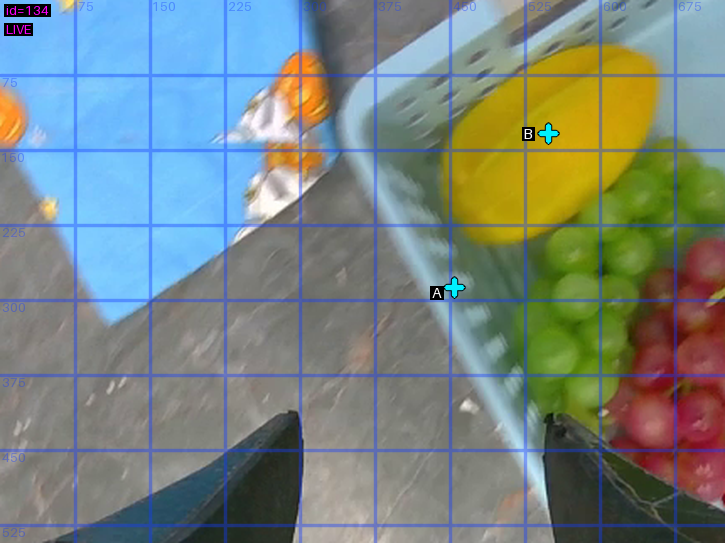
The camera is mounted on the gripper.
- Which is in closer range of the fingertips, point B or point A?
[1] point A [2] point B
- [1]
